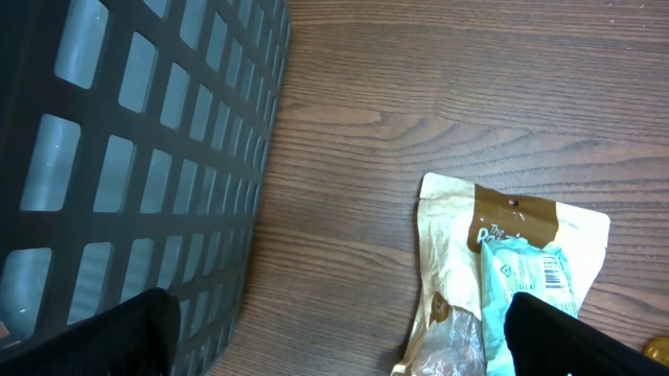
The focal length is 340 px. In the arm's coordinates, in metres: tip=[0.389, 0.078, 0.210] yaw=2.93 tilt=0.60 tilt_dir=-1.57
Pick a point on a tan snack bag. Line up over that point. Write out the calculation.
Tan snack bag: pixel (470, 214)
Going straight down, the gripper lands at: (367, 256)
Error right in the image ≈ 0.083 m
Error up in the image ≈ 0.036 m
Image right, in the arm's axes = (cos(yaw), sin(yaw)) = (cos(2.93), sin(2.93)) = (-0.978, 0.210)
Image up, in the arm's axes = (-sin(yaw), cos(yaw)) = (-0.210, -0.978)
Move = error right × image right + error up × image up = 0.083 × (-0.978, 0.210) + 0.036 × (-0.210, -0.978) = (-0.089, -0.018) m
Target = tip + move = (0.389, 0.078) + (-0.089, -0.018) = (0.300, 0.060) m
Length of the move = √((-0.089)² + (-0.018)²) = 0.091 m
Lined up before moving (within 0.02 m)? 0.091 ≥ 0.02, so no
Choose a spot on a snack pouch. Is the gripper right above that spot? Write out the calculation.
Snack pouch: pixel (524, 267)
Going straight down, the gripper lands at: (367, 256)
Error right in the image ≈ 0.115 m
Error up in the image ≈ -0.003 m
Image right, in the arm's axes = (cos(yaw), sin(yaw)) = (cos(2.93), sin(2.93)) = (-0.978, 0.210)
Image up, in the arm's axes = (-sin(yaw), cos(yaw)) = (-0.210, -0.978)
Move = error right × image right + error up × image up = 0.115 × (-0.978, 0.210) + (-0.003) × (-0.210, -0.978) = (-0.112, 0.027) m
Target = tip + move = (0.389, 0.078) + (-0.112, 0.027) = (0.277, 0.105) m
Length of the move = √((-0.112)² + 0.027²) = 0.115 m
Lined up (within 0.02 m)? 0.115 ≥ 0.02, so no
